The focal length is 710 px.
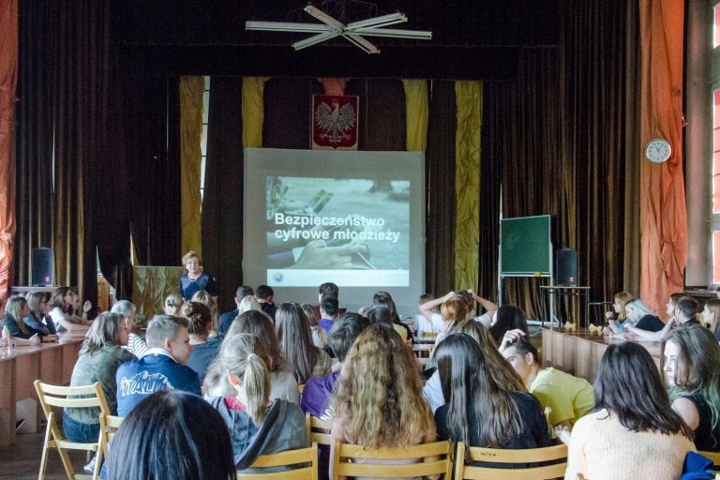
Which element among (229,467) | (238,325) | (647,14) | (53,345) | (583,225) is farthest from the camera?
(583,225)

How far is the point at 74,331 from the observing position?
23.2 ft

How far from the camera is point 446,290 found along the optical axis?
44.8 ft

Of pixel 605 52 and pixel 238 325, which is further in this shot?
pixel 605 52

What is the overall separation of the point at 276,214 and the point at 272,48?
9.51ft

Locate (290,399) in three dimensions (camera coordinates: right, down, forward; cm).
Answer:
(-31, 71, 314)

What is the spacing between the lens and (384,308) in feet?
17.2

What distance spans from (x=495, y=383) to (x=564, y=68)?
9271 mm

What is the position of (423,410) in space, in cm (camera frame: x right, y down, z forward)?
(23, 62, 259)

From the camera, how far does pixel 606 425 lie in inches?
85.7

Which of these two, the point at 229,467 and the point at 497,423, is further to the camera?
the point at 497,423

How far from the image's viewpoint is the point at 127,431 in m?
1.04

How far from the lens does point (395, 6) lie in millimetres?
10016

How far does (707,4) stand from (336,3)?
15.5ft

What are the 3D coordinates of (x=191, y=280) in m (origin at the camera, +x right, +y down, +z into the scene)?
(-1.96, 0.47, 8.23)

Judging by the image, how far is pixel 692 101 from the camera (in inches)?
352

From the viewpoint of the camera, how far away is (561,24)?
1009 cm

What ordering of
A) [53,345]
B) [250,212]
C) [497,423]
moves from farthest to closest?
1. [250,212]
2. [53,345]
3. [497,423]

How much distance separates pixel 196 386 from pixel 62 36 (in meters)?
7.94

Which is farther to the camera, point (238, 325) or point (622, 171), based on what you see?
point (622, 171)

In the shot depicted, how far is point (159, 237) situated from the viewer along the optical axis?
1289cm

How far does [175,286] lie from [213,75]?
3.76m

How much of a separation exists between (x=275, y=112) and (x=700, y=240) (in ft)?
26.3
